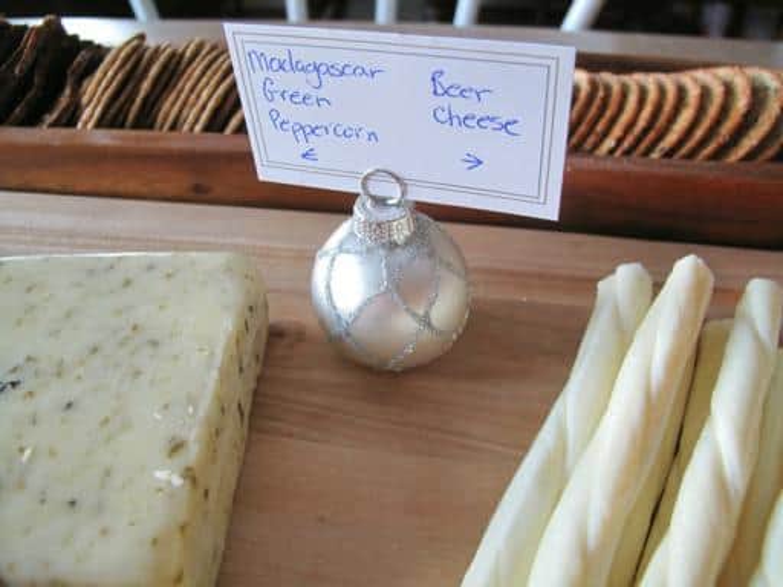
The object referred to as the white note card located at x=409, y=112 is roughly eight centimetres long.
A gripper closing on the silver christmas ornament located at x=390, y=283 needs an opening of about four centimetres.
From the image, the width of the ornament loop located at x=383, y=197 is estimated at one centimetre.
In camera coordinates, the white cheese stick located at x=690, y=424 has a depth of twenty-eight centimetres.
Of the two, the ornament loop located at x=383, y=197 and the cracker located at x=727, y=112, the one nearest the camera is the ornament loop.
